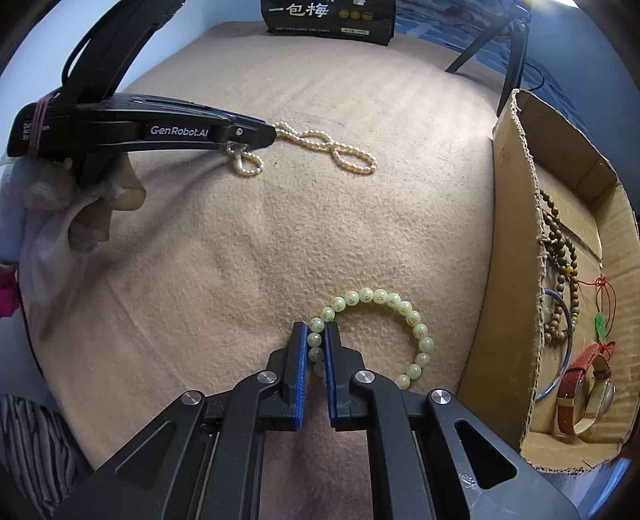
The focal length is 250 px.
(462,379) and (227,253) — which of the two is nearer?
(462,379)

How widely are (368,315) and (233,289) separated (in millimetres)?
73

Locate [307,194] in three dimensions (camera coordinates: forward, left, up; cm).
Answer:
(15.0, 0.5, 4.5)

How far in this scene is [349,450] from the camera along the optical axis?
0.096 metres

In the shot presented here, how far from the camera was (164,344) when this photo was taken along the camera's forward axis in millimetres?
120

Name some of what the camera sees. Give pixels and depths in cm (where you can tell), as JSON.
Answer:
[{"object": "pale green bead bracelet", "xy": [400, 310]}, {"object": "brown bead string", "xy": [556, 248]}, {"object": "red-strapped watch", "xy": [579, 392]}, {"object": "blue bangle", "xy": [564, 352]}, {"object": "open cardboard box", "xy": [508, 223], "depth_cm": 10.4}]

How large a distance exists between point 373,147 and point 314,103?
0.081 metres

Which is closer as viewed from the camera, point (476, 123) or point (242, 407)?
point (242, 407)

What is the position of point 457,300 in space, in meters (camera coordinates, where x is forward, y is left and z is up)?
(0.119, -0.079, -0.019)

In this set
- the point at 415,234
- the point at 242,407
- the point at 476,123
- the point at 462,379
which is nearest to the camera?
the point at 242,407

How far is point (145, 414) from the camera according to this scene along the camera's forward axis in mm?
104

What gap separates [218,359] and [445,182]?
18.2 centimetres

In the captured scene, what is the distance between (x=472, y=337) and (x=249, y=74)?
1.134 feet

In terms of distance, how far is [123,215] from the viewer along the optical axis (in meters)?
0.160

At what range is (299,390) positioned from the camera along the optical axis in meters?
0.075

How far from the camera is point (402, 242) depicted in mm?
134

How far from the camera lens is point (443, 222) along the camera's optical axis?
0.449 ft

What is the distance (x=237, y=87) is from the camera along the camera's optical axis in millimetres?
217
